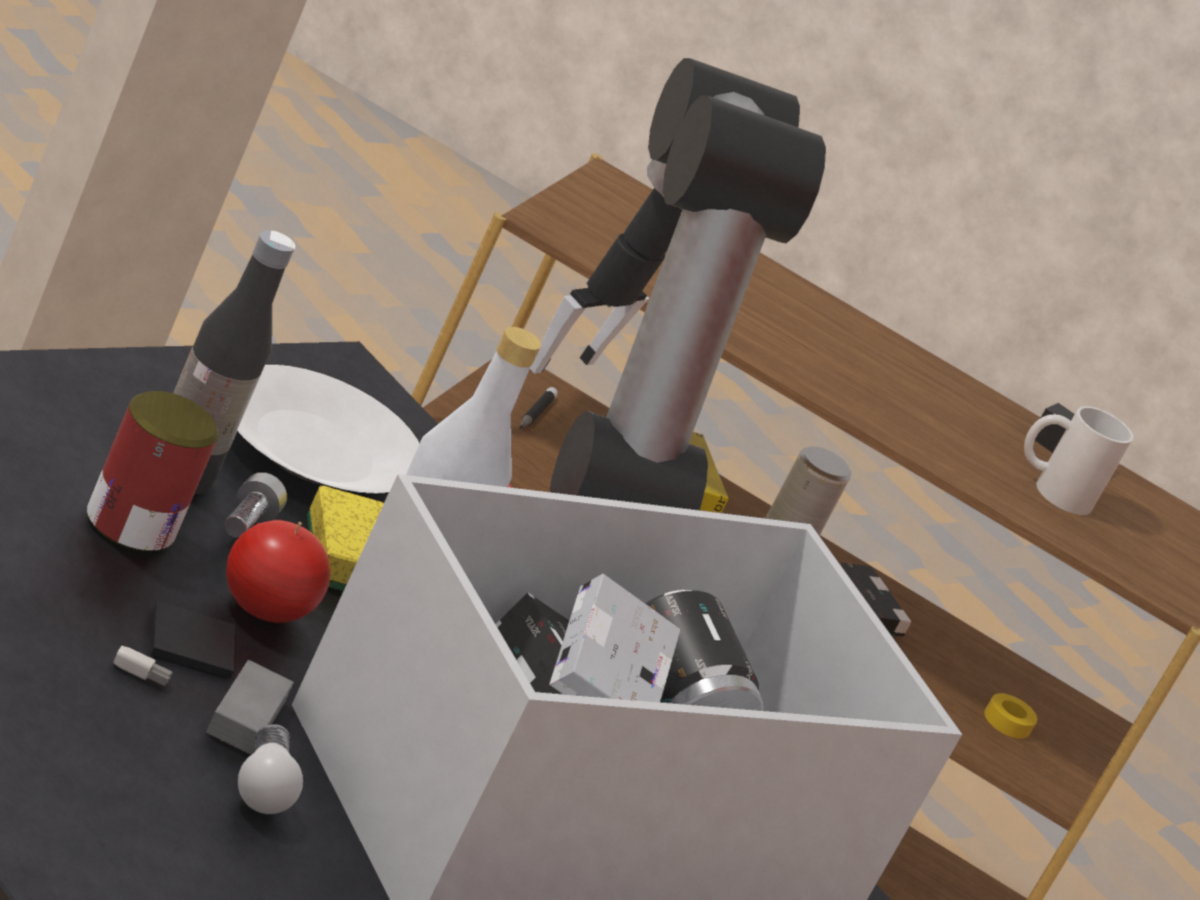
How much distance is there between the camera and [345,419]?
2.948 meters

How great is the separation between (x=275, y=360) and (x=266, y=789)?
0.692 m

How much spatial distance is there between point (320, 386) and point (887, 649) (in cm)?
65.5

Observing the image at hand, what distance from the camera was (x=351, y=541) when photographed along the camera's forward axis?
2.729m

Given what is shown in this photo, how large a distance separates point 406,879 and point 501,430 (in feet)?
1.226

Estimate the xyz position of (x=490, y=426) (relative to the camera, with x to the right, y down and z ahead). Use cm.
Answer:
(-8.4, -1.8, 255.6)

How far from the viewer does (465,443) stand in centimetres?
255.6

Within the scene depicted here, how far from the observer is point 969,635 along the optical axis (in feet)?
12.900

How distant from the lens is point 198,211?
13.705ft

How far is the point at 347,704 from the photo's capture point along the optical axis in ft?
8.141

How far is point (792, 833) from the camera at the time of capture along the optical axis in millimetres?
2467

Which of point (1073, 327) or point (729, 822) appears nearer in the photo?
point (729, 822)

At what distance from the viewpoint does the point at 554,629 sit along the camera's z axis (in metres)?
2.522

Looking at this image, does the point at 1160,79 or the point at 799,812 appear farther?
the point at 1160,79

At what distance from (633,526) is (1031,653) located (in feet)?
9.005

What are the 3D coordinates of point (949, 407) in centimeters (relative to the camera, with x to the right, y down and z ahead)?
(39.3, -4.8, 375.8)

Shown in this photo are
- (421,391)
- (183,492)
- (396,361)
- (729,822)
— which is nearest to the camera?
(729,822)
